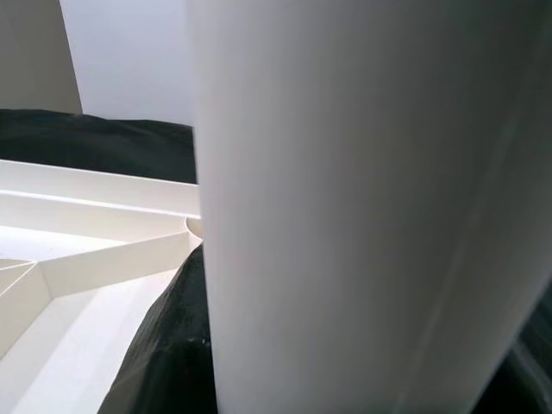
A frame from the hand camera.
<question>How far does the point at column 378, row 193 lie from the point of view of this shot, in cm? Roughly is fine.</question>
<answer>approx. 5 centimeters</answer>
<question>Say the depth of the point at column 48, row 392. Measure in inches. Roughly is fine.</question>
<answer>approx. 8 inches</answer>
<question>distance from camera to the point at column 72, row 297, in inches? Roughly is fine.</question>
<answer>approx. 11 inches</answer>
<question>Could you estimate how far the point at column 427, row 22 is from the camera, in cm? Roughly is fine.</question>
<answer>approx. 4 centimeters</answer>
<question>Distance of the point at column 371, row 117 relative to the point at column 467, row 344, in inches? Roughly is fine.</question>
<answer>approx. 2 inches</answer>
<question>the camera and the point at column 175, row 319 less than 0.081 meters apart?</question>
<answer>yep</answer>
